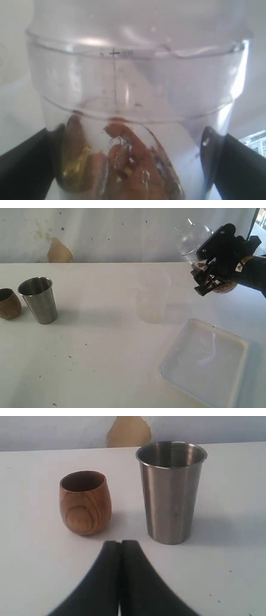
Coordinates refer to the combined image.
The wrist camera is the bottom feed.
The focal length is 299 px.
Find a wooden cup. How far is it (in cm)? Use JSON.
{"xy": [84, 503], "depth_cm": 38.2}
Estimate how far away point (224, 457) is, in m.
0.635
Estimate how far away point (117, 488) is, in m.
0.537
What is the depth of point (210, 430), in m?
0.706
